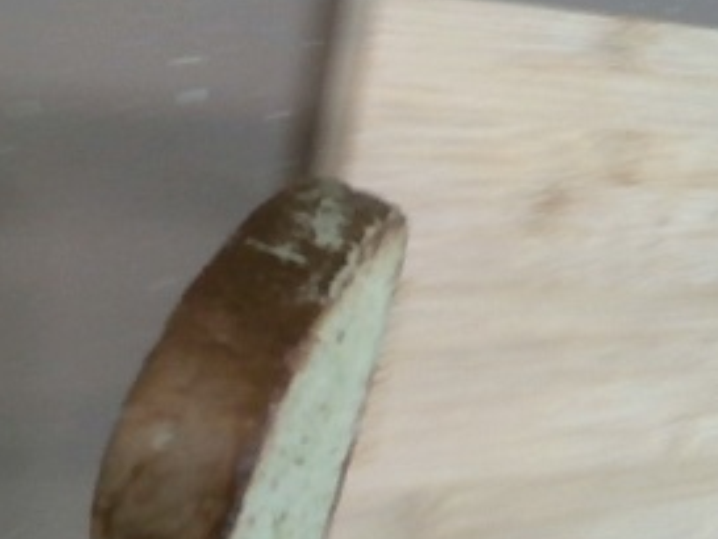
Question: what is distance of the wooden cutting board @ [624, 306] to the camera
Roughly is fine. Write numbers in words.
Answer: thirty-eight centimetres

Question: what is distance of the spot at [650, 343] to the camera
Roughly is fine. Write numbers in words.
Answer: forty centimetres

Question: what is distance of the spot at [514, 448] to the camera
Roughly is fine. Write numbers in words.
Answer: thirty-eight centimetres

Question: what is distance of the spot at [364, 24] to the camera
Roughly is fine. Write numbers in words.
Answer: twenty-nine centimetres

